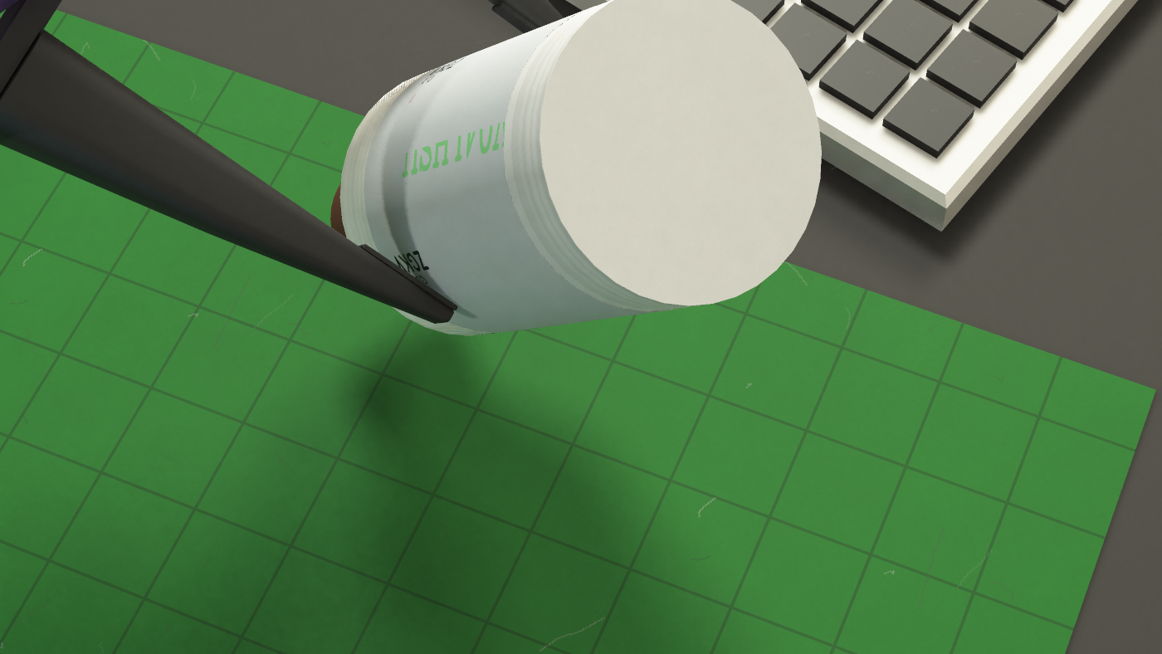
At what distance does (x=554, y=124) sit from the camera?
1.409ft

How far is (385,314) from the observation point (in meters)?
0.586

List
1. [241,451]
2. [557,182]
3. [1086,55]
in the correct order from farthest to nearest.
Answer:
[1086,55] > [241,451] > [557,182]

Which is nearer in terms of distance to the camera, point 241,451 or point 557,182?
point 557,182

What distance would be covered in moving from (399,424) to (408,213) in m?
0.099

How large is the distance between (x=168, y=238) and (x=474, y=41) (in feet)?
0.313

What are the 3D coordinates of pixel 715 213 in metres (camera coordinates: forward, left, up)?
(0.443, -0.024, 0.021)

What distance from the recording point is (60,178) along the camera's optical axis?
0.607m

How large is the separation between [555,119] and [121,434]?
0.184 meters

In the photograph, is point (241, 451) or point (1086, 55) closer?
point (241, 451)

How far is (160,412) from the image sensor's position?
0.573 m

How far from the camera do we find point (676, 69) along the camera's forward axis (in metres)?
0.441

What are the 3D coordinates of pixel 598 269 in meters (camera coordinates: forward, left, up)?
(0.432, -0.003, 0.010)

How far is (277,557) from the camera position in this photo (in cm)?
55.3

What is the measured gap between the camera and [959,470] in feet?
1.848

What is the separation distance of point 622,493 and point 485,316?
3.32 inches

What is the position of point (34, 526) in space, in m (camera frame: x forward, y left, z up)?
(0.557, 0.125, -0.046)

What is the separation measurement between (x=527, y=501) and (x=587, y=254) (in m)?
0.140

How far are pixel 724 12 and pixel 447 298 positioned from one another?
0.087 metres

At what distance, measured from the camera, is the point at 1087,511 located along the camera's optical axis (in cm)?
55.8

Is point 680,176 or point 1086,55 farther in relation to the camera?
point 1086,55

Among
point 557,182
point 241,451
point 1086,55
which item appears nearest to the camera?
point 557,182

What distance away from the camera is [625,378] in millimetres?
577
